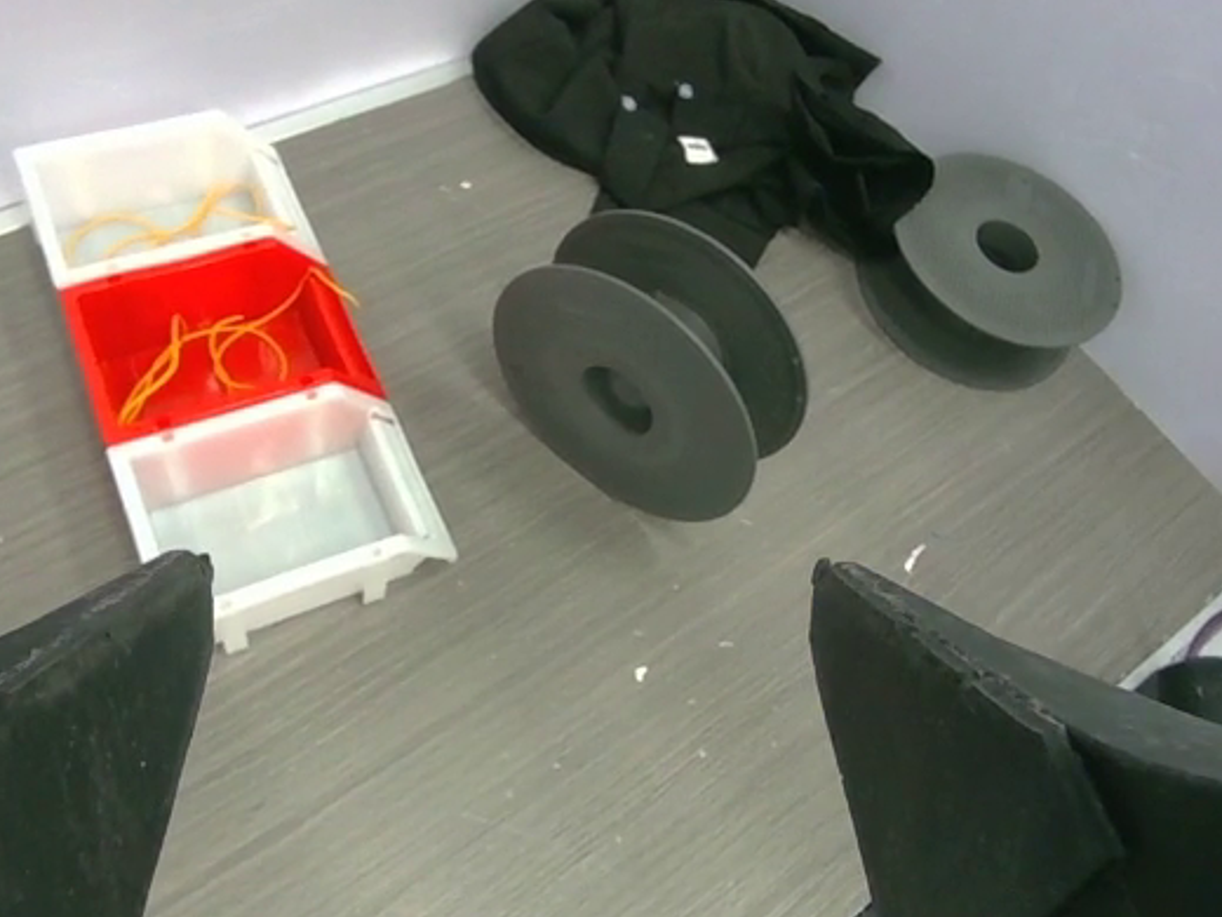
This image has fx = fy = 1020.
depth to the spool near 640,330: 58 cm
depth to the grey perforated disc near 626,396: 65 cm
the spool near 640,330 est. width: 17 cm
